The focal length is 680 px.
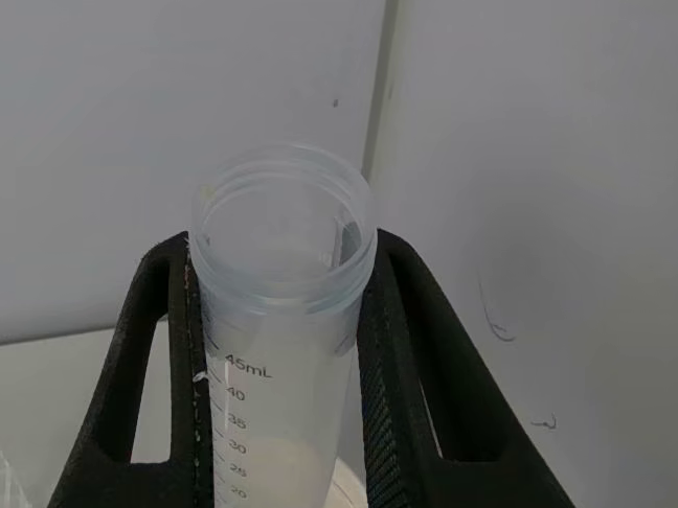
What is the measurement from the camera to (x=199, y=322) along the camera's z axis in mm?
143

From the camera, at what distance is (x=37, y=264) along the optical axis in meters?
0.34

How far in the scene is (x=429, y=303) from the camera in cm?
14.7

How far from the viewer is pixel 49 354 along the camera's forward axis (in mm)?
354

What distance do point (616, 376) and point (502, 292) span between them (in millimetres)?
59

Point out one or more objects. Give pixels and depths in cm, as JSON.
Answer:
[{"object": "emptied test tube", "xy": [279, 358], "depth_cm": 15.0}]

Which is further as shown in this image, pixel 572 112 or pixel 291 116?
pixel 291 116

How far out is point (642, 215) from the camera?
0.18 metres

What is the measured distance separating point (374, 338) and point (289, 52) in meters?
0.20

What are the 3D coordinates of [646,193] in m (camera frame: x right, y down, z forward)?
(0.073, -0.014, 0.179)

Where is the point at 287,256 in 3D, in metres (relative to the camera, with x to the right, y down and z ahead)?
(-0.013, 0.001, 0.166)

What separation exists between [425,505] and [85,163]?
0.26m

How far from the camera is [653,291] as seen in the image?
0.18 meters

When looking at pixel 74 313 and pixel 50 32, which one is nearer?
pixel 50 32

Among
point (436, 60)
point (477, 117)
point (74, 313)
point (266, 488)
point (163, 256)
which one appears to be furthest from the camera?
point (74, 313)

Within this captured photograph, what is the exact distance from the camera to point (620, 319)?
0.20 metres

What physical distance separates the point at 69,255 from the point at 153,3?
139 millimetres

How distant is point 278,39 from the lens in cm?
29.9
